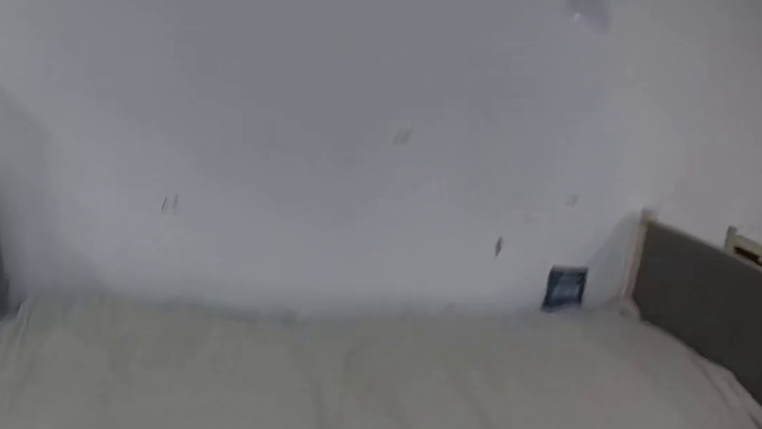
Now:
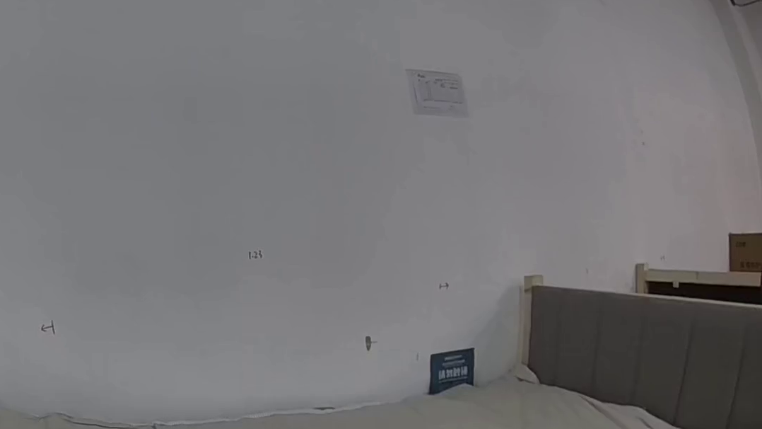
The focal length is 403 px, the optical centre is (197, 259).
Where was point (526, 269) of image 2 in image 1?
[646, 200]
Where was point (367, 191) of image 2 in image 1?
[514, 89]
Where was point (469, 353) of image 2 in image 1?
[582, 273]
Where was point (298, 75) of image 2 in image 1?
out of view
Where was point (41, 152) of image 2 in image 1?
[162, 13]
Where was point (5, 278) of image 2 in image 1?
[121, 152]
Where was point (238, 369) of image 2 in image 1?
[373, 259]
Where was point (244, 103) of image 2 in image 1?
out of view
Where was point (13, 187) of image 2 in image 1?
[129, 51]
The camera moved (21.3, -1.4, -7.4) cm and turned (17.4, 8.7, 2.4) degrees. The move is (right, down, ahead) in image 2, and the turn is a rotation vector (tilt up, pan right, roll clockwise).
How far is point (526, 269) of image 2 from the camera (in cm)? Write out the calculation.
In image 1: (646, 200)
Lens distortion: too large to triangulate
Depth ≈ 110.0 cm
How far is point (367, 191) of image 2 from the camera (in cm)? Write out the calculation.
In image 1: (514, 89)
Lens distortion: too large to triangulate
Depth ≈ 113.3 cm
